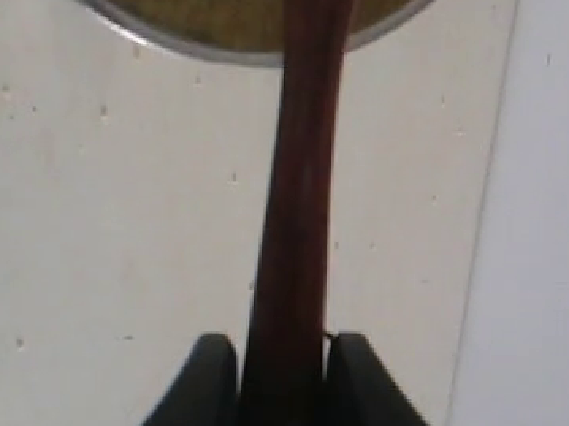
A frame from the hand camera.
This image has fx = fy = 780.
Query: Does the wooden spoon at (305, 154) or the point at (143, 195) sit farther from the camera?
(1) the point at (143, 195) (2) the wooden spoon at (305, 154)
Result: 1
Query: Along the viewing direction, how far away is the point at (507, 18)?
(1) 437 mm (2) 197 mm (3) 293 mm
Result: 3
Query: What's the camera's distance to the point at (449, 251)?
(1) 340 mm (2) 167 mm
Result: 1
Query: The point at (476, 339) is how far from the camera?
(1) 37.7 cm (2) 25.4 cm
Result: 1
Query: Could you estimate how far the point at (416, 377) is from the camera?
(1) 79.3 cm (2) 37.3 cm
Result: 2
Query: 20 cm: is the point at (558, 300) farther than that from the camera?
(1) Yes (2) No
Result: 1
